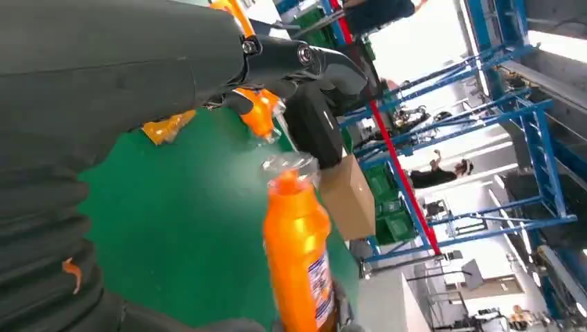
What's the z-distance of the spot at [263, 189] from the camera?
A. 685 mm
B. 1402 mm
A.
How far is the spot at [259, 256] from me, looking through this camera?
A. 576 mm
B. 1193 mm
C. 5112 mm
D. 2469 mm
A.
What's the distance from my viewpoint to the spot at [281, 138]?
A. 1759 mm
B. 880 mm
B.
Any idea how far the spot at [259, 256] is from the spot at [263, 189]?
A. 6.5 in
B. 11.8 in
A.
